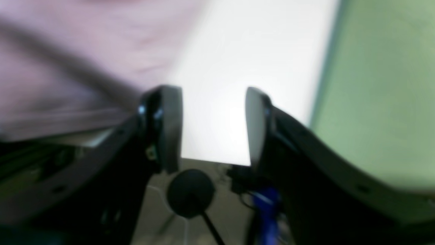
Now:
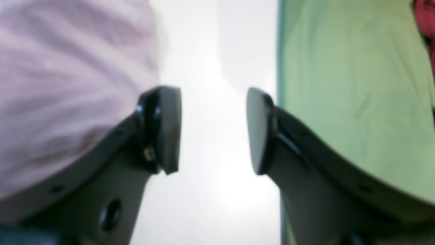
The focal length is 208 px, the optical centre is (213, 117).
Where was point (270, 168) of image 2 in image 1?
on the gripper
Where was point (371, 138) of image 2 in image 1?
[414, 57]
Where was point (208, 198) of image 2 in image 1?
[237, 73]
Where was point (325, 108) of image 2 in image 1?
[377, 8]
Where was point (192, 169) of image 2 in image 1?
[224, 37]
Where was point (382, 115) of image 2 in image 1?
[432, 35]
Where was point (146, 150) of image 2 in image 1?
on the gripper
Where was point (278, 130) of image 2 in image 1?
on the gripper
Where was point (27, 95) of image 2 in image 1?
out of view
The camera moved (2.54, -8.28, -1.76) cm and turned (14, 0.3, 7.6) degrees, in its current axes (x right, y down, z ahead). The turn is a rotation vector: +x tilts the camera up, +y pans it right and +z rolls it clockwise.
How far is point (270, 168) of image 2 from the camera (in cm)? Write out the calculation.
In image 1: it moves with the camera, so can't triangulate
Depth by eye ~ 9.4 cm
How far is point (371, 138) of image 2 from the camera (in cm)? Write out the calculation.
In image 1: (414, 57)
Lens distortion: small
Without the rotation = (414, 57) rotated by (-14, -0.3, -7.6) degrees = (396, 85)
Disparity in y = 85 - 138 = -53 px
Pixels from centre = 85 - 117 = -32 px
Depth = (focal length * move down - pixels from centre * move ahead) / disparity = (208 * (-8.28) - (-32) * (-1.76)) / (-53) = (-1722.24 - 56.32) / (-53) = -1778.56 / (-53) = 33.6 cm
